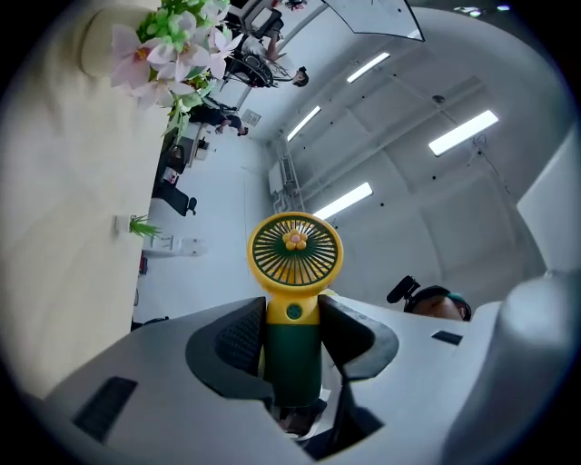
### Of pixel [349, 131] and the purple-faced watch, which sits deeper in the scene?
I can't answer that: there isn't a purple-faced watch in the photo.

### Check which of the grille and pixel [185, 260] is farther from the camera.
Pixel [185, 260]

